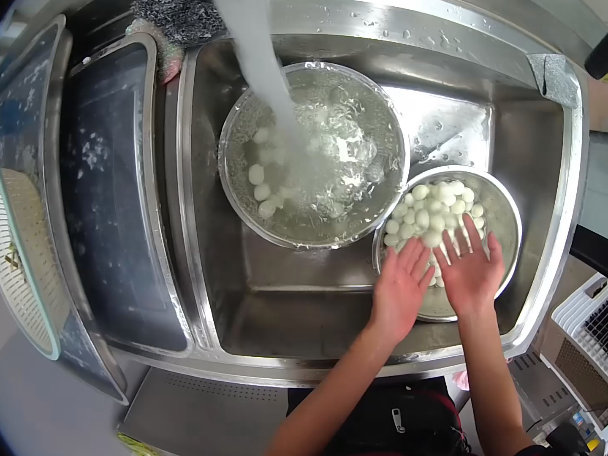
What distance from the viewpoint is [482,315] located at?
253 mm

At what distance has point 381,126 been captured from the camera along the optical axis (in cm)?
33.3

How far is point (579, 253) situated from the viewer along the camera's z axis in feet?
0.867

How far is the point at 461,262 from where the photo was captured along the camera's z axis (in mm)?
313

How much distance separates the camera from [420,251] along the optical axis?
1.121 feet

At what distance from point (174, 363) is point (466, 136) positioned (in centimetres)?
67.9

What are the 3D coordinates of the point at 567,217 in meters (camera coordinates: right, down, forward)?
(0.411, -0.017, 0.247)

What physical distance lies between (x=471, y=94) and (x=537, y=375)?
5.973 ft

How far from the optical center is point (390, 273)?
28.8 cm

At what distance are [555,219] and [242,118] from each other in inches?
19.90

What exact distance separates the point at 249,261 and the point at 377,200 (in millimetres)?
274

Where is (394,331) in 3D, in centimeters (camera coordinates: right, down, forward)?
(10.3, 12.2, 27.3)

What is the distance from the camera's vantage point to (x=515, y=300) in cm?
34.2

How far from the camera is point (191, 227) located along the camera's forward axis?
0.282 metres

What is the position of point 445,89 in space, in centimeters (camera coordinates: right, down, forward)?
(25.0, -25.6, 37.2)

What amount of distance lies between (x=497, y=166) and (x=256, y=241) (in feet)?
1.586

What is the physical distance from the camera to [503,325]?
1.124 ft
